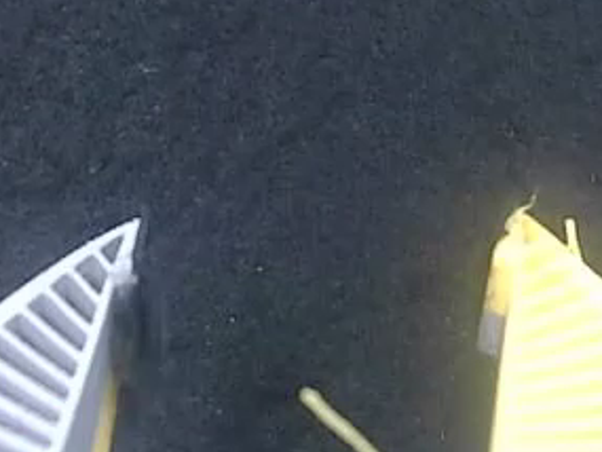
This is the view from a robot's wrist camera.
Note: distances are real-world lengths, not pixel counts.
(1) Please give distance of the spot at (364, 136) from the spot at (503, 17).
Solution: Somewhere around 6.1 centimetres.
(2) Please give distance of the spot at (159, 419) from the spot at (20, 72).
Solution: Somewhere around 8.1 centimetres.
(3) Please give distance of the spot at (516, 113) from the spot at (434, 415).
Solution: Somewhere around 8.4 centimetres.
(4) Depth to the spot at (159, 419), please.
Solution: I'd say 19.6 centimetres.
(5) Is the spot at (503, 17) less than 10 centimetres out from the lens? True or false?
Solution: false
